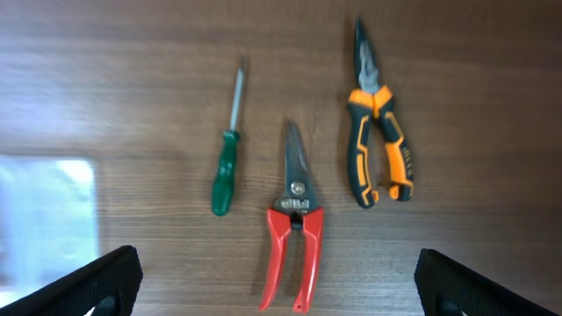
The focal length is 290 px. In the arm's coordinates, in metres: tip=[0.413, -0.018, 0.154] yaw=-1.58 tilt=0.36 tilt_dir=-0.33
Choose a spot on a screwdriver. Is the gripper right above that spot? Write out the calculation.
Screwdriver: pixel (223, 185)
Spot straight below the gripper: (257, 180)
Gap right in the picture: about -0.029 m
Gap up in the picture: about -0.001 m
Picture right, in the arm's axes = (cos(yaw), sin(yaw)) = (cos(-1.58), sin(-1.58)) = (-0.009, -1.000)
Picture up, in the arm's axes = (-sin(yaw), cos(yaw)) = (1.000, -0.009)
Move = gap right * picture right + gap up * picture up = -0.029 * (-0.009, -1.000) + (-0.001) * (1.000, -0.009) = (-0.001, 0.029) m
New position = tip + move = (0.413, -0.018) + (-0.001, 0.029) = (0.412, 0.011) m
Length of the move = sqrt((-0.001)^2 + 0.029^2) = 0.029 m
Lined up (within 0.02 m)? 0.029 >= 0.02, so no
